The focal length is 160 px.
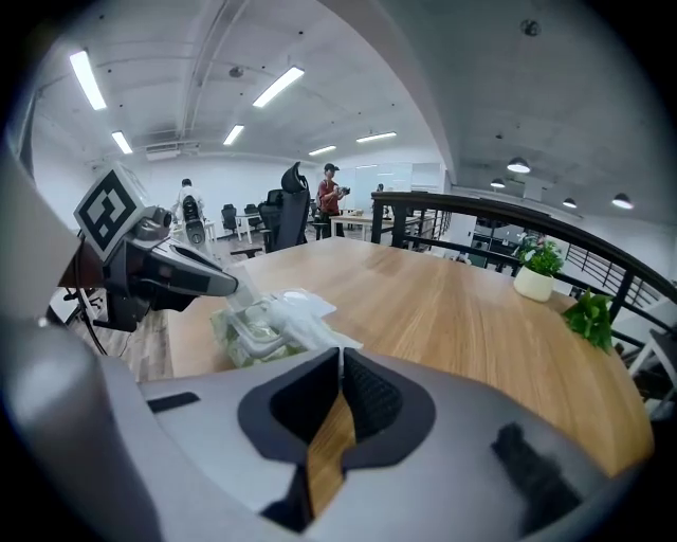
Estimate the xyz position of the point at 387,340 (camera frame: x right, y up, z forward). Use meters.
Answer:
(0.070, -0.106, 0.228)

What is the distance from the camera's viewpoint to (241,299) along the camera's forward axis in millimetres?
181

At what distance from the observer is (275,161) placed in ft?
16.058

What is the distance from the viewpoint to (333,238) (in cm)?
87.0

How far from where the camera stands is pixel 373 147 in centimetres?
450.3

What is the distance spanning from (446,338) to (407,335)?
0.067 metres

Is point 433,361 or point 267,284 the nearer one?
point 433,361

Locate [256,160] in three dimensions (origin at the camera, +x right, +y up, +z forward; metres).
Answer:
(-2.919, 3.782, 4.461)

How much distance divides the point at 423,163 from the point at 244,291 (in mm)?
5741

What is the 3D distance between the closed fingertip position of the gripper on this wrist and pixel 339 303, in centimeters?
21.3

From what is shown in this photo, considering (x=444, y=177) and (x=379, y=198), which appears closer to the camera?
(x=379, y=198)

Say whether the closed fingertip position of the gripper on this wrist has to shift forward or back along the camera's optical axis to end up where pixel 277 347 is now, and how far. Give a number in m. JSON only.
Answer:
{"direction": "forward", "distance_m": 0.032}

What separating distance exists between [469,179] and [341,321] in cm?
706.5

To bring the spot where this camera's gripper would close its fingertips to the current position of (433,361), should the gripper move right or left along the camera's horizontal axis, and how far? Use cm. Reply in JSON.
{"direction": "right", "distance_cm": 13.3}

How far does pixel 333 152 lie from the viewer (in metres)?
5.186

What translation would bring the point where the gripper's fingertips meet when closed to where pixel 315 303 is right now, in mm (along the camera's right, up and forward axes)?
(-31, 5, 126)

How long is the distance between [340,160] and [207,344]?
6.562m

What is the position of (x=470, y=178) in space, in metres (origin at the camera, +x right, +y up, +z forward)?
(4.621, 3.324, 4.355)

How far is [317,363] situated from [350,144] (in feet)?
21.310

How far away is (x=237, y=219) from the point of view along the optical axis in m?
4.539

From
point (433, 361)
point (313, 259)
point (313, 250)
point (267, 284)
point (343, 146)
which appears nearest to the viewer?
point (433, 361)

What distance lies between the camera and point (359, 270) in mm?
472

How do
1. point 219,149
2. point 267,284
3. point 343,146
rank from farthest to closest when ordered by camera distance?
point 343,146 → point 219,149 → point 267,284

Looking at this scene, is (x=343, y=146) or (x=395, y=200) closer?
(x=395, y=200)

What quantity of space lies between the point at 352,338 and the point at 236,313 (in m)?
0.165

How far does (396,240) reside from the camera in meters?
0.905

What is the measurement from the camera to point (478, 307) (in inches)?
11.31
